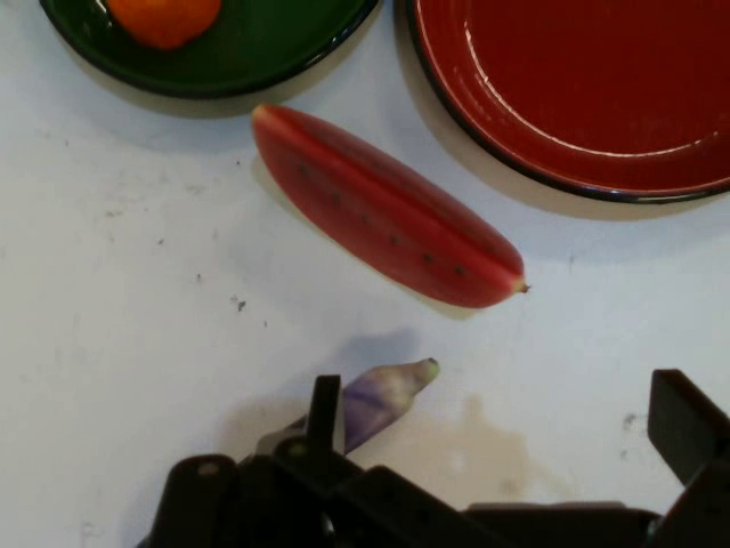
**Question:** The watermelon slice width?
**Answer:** 5.8 cm

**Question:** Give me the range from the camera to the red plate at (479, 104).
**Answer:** 37.5 cm

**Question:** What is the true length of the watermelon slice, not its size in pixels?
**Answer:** 14.6 cm

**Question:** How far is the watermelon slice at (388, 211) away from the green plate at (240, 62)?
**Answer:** 15.1 cm

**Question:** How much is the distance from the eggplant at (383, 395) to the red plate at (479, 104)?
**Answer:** 16.4 cm

